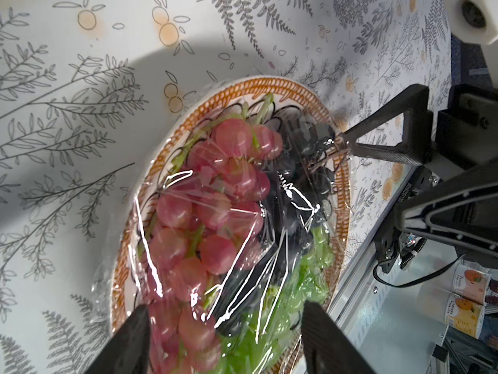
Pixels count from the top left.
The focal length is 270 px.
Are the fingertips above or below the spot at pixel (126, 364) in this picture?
above

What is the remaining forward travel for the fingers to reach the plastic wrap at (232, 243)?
4.5 centimeters

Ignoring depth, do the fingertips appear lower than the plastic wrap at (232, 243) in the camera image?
yes

